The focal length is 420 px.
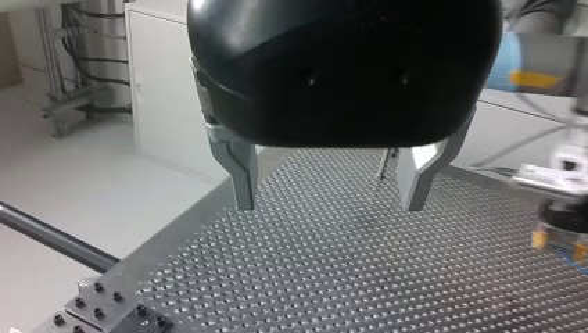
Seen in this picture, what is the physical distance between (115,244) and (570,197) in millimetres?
1480

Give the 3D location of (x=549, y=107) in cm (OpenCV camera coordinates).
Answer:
(75.2, -21.6, 126.7)

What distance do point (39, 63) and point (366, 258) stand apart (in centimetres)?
229.2

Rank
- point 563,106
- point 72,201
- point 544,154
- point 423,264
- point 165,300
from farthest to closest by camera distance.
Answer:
1. point 72,201
2. point 544,154
3. point 563,106
4. point 423,264
5. point 165,300

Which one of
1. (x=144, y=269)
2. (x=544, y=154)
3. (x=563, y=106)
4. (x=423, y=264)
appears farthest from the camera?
(x=544, y=154)

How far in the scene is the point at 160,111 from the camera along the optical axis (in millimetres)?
1890

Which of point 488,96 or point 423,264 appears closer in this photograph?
point 423,264

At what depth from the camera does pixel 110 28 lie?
2073mm

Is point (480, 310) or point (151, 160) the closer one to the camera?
point (480, 310)

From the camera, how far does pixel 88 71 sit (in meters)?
2.196

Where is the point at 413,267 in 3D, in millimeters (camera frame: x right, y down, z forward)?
(181, 137, 662)

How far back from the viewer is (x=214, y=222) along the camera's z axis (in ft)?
2.248

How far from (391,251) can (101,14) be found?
1.946 meters

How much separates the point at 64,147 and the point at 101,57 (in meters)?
0.498

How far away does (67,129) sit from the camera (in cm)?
219.3

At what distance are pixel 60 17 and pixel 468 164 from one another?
192.9 cm

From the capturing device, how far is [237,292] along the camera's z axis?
0.569m

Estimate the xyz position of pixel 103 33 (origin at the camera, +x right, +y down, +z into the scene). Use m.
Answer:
(-0.965, -0.719, 2.090)

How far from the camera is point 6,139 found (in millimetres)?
2076

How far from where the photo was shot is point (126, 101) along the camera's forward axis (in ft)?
7.420

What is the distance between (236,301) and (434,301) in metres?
0.282

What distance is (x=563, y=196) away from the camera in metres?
0.561

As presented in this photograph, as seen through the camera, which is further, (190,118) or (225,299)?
(190,118)
